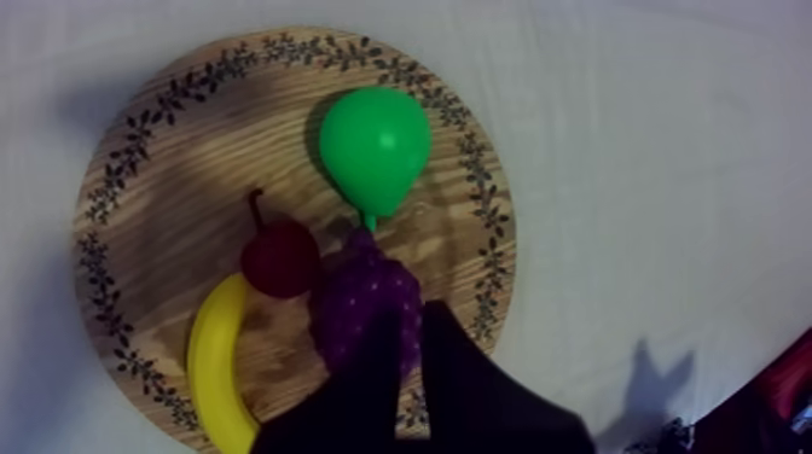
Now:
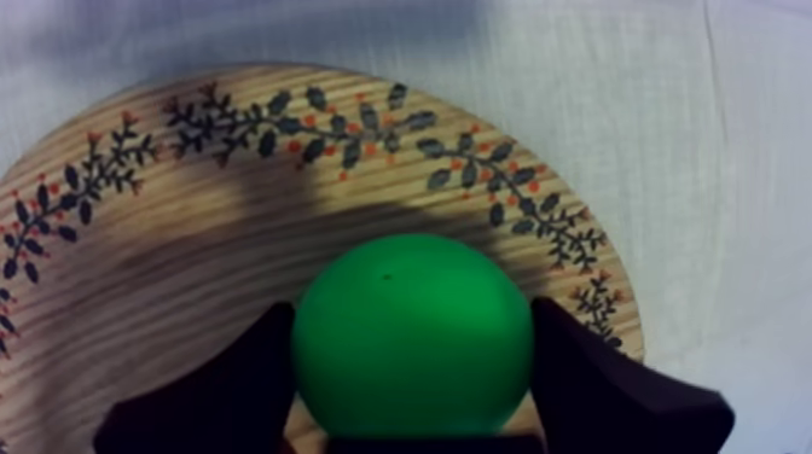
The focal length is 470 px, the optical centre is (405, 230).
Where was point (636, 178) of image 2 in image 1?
[489, 88]
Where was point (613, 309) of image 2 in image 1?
[482, 153]
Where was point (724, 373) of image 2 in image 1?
[586, 228]
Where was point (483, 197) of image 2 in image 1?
[405, 87]
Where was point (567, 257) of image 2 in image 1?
[450, 120]
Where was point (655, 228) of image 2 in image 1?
[506, 117]
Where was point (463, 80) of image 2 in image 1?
[394, 38]
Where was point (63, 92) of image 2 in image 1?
[201, 32]
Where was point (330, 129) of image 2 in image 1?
[335, 54]
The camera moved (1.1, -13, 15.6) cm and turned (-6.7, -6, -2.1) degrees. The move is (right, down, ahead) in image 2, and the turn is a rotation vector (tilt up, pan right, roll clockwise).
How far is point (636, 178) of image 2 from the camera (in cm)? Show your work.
Same point in image 1: (489, 88)
Lens distortion: too large to triangulate
Estimated depth ~ 18.3 cm
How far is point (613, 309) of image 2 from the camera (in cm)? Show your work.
Same point in image 1: (482, 153)
Lens distortion: too large to triangulate
Estimated depth ~ 18.1 cm
